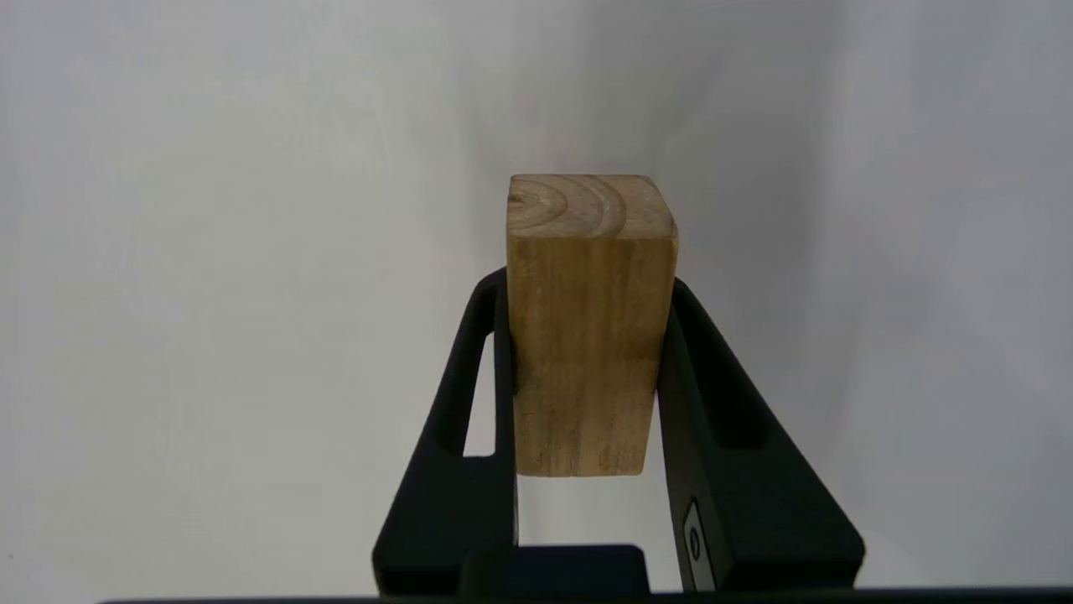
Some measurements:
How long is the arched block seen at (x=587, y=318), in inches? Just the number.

2.7

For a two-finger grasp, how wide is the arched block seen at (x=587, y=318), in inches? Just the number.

1.2

